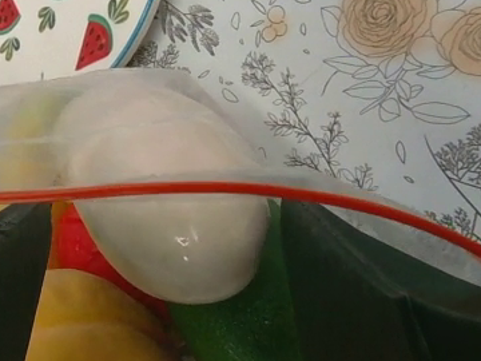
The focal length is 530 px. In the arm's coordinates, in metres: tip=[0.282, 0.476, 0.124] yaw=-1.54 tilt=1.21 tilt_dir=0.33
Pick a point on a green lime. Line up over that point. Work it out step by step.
Green lime: at (242, 337)
Going straight down, the gripper lands at: (165, 203)
Offset right in the image ~ 0.002 m
Offset up in the image ~ -0.040 m
Image right, in the arm's axes = (cos(yaw), sin(yaw)) = (cos(-1.54), sin(-1.54)) = (0.031, -1.000)
Image up, in the arm's axes = (-sin(yaw), cos(yaw)) = (1.000, 0.031)
Move = offset right * image right + offset up * image up = 0.002 * (0.031, -1.000) + (-0.040) * (1.000, 0.031) = (-0.040, -0.003) m
Goal = tip + move = (0.282, 0.476) + (-0.040, -0.003) = (0.242, 0.473) m
Distance to move = sqrt((-0.040)**2 + (-0.003)**2) = 0.040 m
Lined up to begin with (within 0.02 m)? 0.040 >= 0.02, so no
